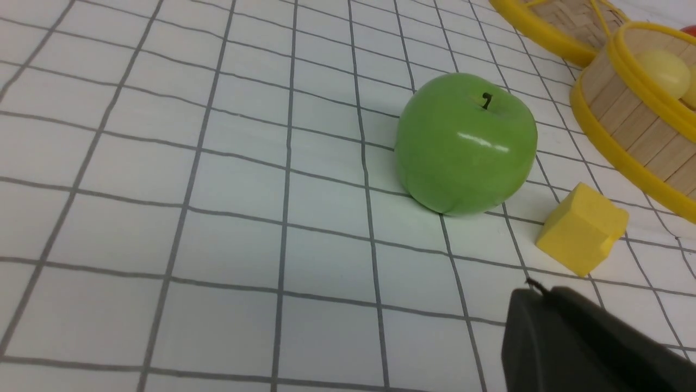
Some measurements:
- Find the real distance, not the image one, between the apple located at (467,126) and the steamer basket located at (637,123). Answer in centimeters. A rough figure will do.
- It's about 22 cm.
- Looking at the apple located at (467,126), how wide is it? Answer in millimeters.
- My estimate is 75 mm.
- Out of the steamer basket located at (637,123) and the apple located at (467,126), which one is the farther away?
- the steamer basket
